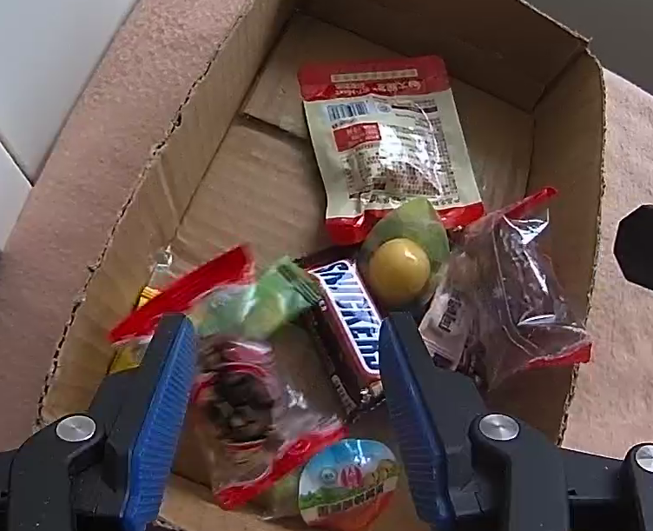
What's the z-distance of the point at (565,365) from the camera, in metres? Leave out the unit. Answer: 0.182
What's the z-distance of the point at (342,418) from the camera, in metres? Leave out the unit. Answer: 0.197
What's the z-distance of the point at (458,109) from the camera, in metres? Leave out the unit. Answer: 0.270
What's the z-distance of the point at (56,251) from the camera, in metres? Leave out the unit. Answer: 0.213
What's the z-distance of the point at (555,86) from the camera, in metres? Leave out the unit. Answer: 0.258
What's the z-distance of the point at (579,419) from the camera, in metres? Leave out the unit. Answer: 0.239
